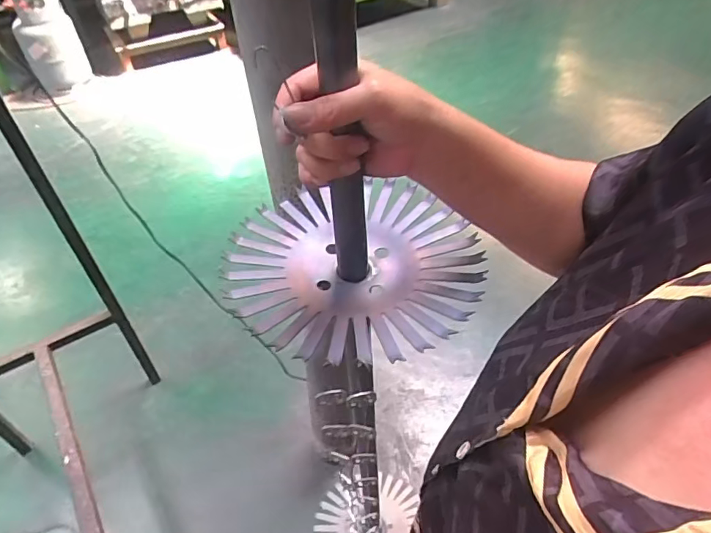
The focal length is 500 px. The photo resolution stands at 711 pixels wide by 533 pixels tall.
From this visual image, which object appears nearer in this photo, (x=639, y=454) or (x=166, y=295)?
(x=639, y=454)

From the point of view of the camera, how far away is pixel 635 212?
0.300 m

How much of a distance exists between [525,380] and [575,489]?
10.5cm

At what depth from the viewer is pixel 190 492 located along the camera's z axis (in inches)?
51.29

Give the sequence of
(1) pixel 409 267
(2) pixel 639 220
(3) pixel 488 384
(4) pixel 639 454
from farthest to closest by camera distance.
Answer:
(1) pixel 409 267, (3) pixel 488 384, (2) pixel 639 220, (4) pixel 639 454

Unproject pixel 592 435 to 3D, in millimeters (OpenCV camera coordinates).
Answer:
(125, 89, 262)

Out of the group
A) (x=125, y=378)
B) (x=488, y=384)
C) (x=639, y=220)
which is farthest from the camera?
(x=125, y=378)

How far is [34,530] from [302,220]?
131.5 centimetres

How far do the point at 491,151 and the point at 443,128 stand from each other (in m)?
0.048

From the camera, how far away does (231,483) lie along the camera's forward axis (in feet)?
4.361

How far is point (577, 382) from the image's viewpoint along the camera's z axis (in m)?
0.242

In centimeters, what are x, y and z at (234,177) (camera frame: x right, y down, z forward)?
(-54.4, -39.9, 222.4)

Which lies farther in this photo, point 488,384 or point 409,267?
point 409,267

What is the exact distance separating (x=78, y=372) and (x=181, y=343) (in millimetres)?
325

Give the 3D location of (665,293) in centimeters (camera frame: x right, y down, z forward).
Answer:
(13.9, 1.2, 22.2)

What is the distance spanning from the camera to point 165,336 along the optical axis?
174.0 centimetres

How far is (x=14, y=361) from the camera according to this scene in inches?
48.71

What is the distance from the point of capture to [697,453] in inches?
7.74

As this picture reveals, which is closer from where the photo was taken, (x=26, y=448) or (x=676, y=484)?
(x=676, y=484)

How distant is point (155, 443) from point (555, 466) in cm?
136.1

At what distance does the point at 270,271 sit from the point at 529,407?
0.228 meters

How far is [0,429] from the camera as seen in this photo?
1.291 meters

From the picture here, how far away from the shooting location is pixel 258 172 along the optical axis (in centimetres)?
224.1
